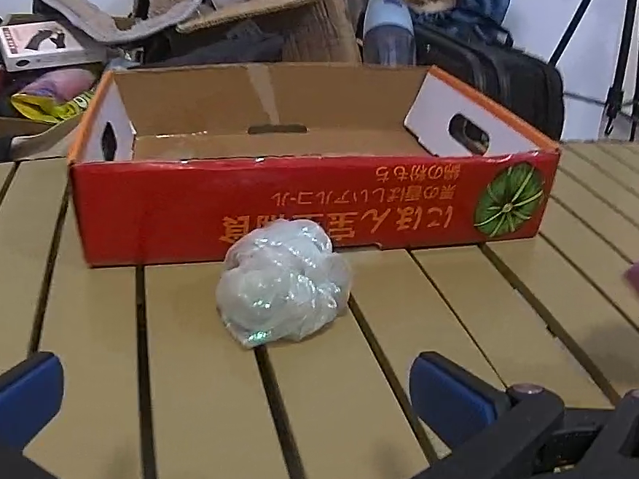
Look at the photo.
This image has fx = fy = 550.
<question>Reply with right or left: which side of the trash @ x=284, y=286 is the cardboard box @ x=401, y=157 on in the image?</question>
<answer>right</answer>
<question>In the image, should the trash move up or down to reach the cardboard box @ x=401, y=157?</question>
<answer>up</answer>
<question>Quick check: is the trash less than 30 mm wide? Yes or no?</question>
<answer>No</answer>
